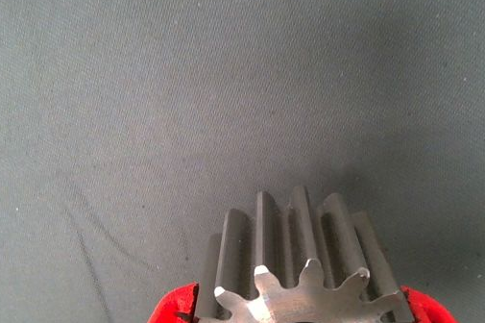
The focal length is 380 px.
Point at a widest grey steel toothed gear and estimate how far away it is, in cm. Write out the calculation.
Location: (351, 305)
Endpoints: (216, 284), (410, 314)
Apparent size = √((410 - 216)² + (314 - 284)²) = 196 px
True size ≈ 4.1 cm
Distance from the camera = focal length · true size / apparent size = 380 · 4.1 / 196 = 7.9 cm
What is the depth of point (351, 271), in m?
0.07
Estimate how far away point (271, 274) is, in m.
0.07
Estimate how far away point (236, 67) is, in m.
0.12
